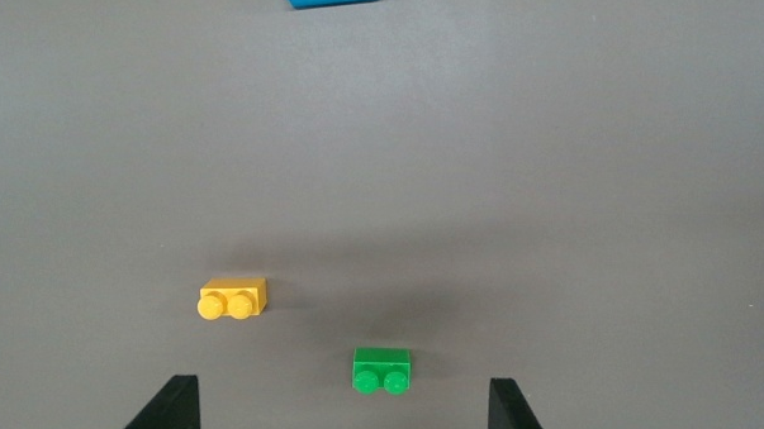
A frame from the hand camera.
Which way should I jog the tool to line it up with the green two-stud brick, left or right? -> Right
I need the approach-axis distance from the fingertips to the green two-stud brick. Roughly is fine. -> 36 cm
